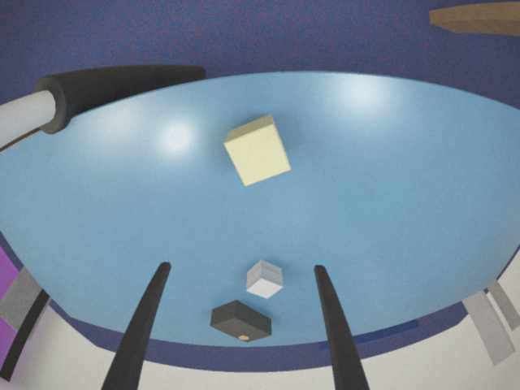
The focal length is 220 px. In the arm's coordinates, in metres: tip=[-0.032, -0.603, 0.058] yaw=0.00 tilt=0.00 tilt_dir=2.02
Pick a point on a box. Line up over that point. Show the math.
Box: pixel (240, 321)
Where the gripper would land: (248, 175)
Offset right in the image: about -0.025 m
Offset up in the image: about -0.324 m
Image right, in the arm's axes = (cos(yaw), sin(yaw)) = (cos(0.00), sin(0.00)) = (1.000, 0.000)
Image up, in the arm's axes = (-sin(yaw), cos(yaw)) = (0.000, 1.000)
Move = offset right * image right + offset up * image up = -0.025 * (1.000, 0.000) + (-0.324) * (0.000, 1.000) = (-0.025, -0.324) m
New position = tip + move = (-0.032, -0.603) + (-0.025, -0.324) = (-0.057, -0.927) m
Length of the move = sqrt((-0.025)^2 + (-0.324)^2) = 0.325 m
Lined up to begin with (within 0.02 m)? 0.325 >= 0.02, so no
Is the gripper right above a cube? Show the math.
Cube: pixel (264, 279)
Where the gripper would land: (248, 175)
Offset right in the image: about 0.019 m
Offset up in the image: about -0.181 m
Image right, in the arm's axes = (cos(yaw), sin(yaw)) = (cos(0.00), sin(0.00)) = (1.000, 0.000)
Image up, in the arm's axes = (-sin(yaw), cos(yaw)) = (0.000, 1.000)
Move = offset right * image right + offset up * image up = 0.019 * (1.000, 0.000) + (-0.181) * (0.000, 1.000) = (0.019, -0.181) m
New position = tip + move = (-0.032, -0.603) + (0.019, -0.181) = (-0.013, -0.784) m
Length of the move = sqrt(0.019^2 + (-0.181)^2) = 0.182 m
Lined up (within 0.02 m)? 0.182 >= 0.02, so no
